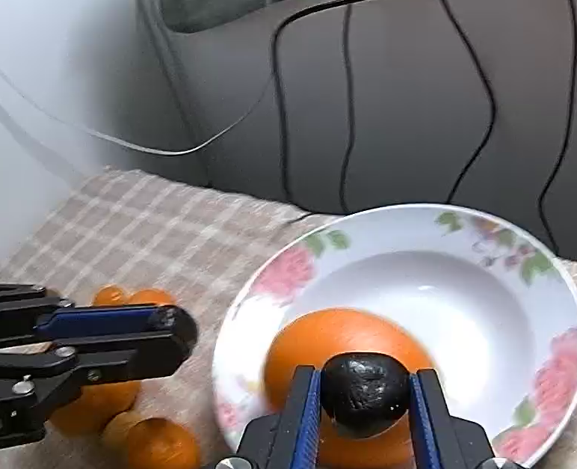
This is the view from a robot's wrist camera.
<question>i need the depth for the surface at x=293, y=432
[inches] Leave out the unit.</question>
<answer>3.6</answer>
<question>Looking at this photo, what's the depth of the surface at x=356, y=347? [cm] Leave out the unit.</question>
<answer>15.8</answer>
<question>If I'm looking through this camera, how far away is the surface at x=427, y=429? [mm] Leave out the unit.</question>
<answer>87</answer>
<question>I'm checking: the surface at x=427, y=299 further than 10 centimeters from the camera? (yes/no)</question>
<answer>yes</answer>
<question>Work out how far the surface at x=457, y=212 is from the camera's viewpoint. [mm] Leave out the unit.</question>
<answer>248</answer>
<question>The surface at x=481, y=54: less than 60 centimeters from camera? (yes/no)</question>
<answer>yes</answer>
